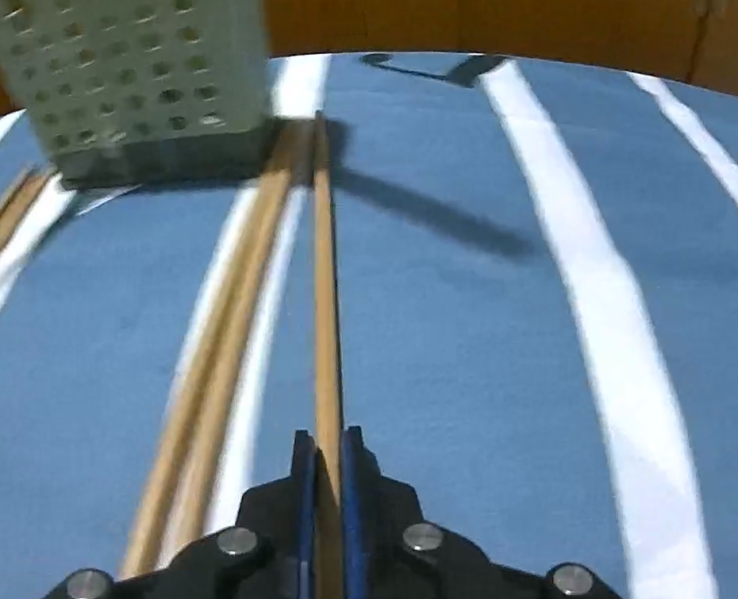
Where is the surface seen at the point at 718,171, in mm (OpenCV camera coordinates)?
(211, -79, 230)

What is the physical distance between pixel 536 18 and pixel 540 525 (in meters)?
1.44

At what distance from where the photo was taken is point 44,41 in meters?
0.16

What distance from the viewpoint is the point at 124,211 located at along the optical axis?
21.1 centimetres

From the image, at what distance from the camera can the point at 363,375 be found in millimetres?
147

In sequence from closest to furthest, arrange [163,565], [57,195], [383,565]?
[383,565] < [163,565] < [57,195]

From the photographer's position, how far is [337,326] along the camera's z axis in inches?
6.29

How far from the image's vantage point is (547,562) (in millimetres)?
107

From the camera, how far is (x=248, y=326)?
160mm

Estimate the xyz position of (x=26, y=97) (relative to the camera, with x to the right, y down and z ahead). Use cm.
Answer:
(-16.8, -10.5, 18.5)

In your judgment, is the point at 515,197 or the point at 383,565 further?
the point at 515,197

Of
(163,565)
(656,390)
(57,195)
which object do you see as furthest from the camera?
(57,195)

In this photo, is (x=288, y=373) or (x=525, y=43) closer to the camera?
(x=288, y=373)

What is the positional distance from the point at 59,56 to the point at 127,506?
0.633 feet

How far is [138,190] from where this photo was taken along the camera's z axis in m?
0.22

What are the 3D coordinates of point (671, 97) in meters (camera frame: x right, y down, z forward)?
(0.232, -0.155, 0.295)

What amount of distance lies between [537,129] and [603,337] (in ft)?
0.47

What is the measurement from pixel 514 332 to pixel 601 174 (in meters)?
0.12

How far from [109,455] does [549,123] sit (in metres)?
0.27

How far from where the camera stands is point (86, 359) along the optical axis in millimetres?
154

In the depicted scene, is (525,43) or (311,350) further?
(525,43)

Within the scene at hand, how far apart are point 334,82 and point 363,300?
0.609 feet

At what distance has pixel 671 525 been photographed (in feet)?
0.36
